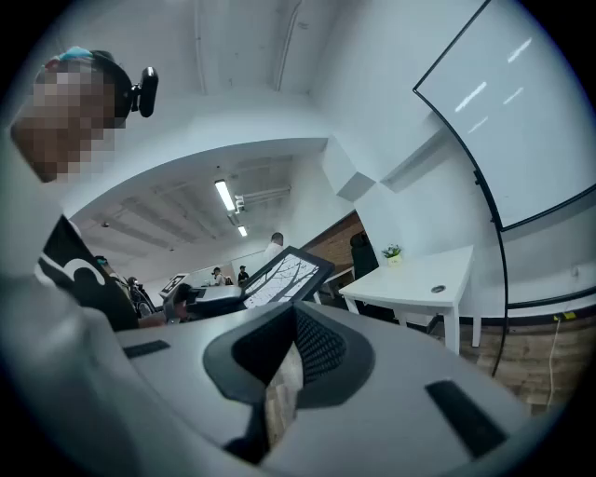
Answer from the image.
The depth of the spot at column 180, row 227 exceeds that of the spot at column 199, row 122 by 2.82 metres.
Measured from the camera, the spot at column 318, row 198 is 2.25 metres away.
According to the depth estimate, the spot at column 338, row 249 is 2.36 metres from the camera.
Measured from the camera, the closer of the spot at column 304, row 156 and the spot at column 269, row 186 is the spot at column 304, row 156.
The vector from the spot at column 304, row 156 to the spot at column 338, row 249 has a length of 1.71 metres.
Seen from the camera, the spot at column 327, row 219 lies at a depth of 2.16 metres.
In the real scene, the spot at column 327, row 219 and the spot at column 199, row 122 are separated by 2.01 metres, point to point.
